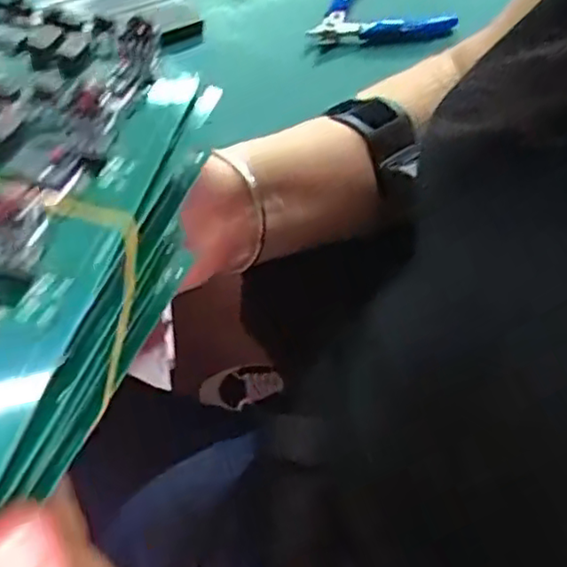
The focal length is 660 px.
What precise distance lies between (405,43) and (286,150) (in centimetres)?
23.0

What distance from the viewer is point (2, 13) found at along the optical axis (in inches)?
8.19

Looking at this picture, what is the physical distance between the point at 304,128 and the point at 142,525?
0.842ft

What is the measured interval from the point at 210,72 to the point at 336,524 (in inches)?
12.35

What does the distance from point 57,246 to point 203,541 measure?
0.996ft

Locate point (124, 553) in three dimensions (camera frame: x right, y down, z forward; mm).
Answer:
(-94, 159, 391)

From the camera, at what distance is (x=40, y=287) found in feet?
0.47

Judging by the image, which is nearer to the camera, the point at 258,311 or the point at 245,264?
the point at 245,264

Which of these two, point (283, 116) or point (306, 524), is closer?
point (306, 524)

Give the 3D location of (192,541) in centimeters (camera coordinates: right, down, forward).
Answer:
(-5.6, 15.8, 40.4)

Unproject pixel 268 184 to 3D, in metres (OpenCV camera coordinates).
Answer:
(-0.007, -0.048, 0.316)

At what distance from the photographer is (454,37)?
0.52 metres

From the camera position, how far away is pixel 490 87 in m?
0.29

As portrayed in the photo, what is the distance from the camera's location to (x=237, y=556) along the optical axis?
0.40 meters

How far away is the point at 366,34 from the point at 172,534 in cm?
37.7

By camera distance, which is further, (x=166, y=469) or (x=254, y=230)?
(x=166, y=469)

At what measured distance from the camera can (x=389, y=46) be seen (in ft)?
1.65

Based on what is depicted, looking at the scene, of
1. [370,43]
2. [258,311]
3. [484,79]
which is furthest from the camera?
[370,43]

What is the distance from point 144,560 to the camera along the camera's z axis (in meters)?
0.39

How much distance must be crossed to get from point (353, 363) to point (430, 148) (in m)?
0.12

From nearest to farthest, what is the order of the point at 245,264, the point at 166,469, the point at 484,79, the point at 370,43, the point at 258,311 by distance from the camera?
the point at 484,79
the point at 245,264
the point at 258,311
the point at 166,469
the point at 370,43

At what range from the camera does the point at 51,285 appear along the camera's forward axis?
0.14 m

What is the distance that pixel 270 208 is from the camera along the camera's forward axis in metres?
0.32
